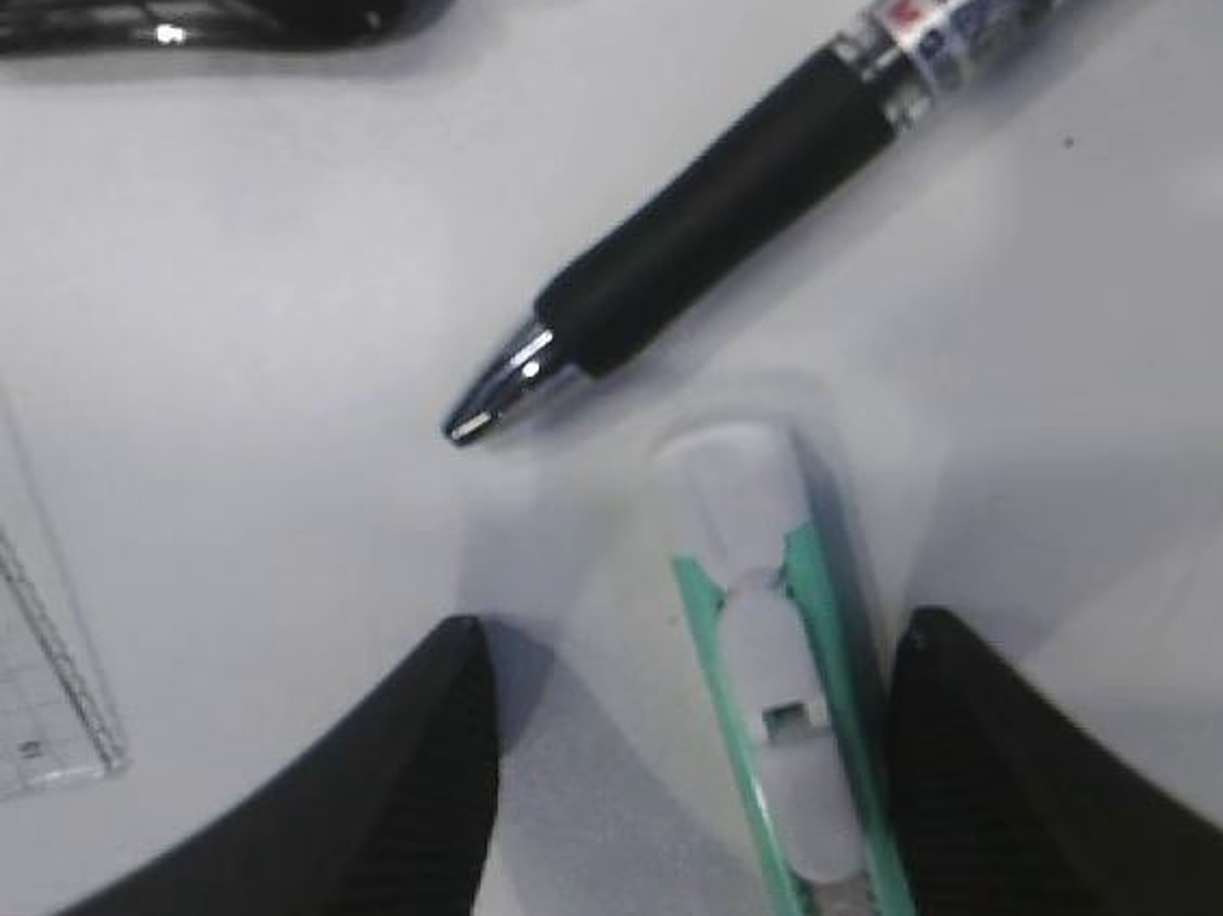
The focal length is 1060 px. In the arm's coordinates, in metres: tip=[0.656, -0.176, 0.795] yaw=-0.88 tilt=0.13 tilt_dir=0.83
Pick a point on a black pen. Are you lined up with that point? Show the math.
Black pen: pixel (737, 182)
Where the gripper would land: (687, 643)
Gap right in the picture ~ 0.005 m
Gap up in the picture ~ 0.052 m
Picture right, in the arm's axes = (cos(yaw), sin(yaw)) = (cos(-0.88), sin(-0.88)) = (0.637, -0.771)
Picture up, in the arm's axes = (-sin(yaw), cos(yaw)) = (0.771, 0.637)
Move = gap right * picture right + gap up * picture up = 0.005 * (0.637, -0.771) + 0.052 * (0.771, 0.637) = (0.043, 0.029) m
Target = tip + move = (0.656, -0.176) + (0.043, 0.029) = (0.699, -0.147) m
Distance to move = sqrt(0.043**2 + 0.029**2) = 0.052 m
Lined up (within 0.02 m)? 0.052 >= 0.02, so no
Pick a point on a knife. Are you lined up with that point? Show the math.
Knife: pixel (773, 681)
Where the gripper would land: (687, 643)
Gap right in the picture ~ 0.008 m
Gap up in the picture ~ 0.001 m
Picture right, in the arm's axes = (cos(yaw), sin(yaw)) = (cos(-0.88), sin(-0.88)) = (0.637, -0.771)
Picture up, in the arm's axes = (-sin(yaw), cos(yaw)) = (0.771, 0.637)
Move = gap right * picture right + gap up * picture up = 0.008 * (0.637, -0.771) + 0.001 * (0.771, 0.637) = (0.006, -0.006) m
Target = tip + move = (0.656, -0.176) + (0.006, -0.006) = (0.662, -0.182) m
Distance to move = sqrt(0.006**2 + (-0.006)**2) = 0.008 m
Lined up (within 0.02 m)? 0.008 < 0.02, so yes
